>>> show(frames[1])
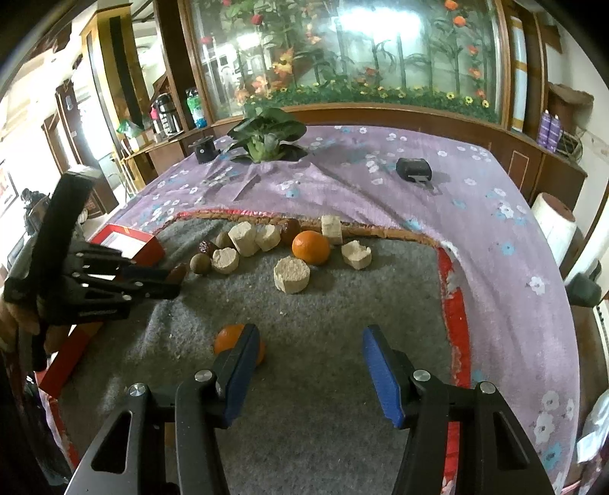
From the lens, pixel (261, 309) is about 19 cm away.
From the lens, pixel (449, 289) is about 17 cm away.
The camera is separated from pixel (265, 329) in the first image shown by 18 cm.
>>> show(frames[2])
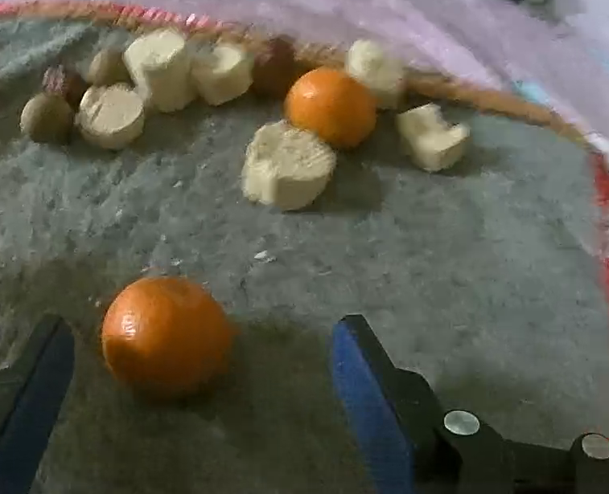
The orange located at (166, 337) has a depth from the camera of 12 cm.
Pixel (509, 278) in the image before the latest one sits 17 cm from the camera.
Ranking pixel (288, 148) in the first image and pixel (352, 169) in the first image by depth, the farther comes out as pixel (288, 148) in the first image.
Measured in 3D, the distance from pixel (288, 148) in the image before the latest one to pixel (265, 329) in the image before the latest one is 38 cm.
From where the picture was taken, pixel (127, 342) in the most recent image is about 11 cm away.
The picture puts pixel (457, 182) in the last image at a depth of 19 cm.
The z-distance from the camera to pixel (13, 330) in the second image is 14 cm.
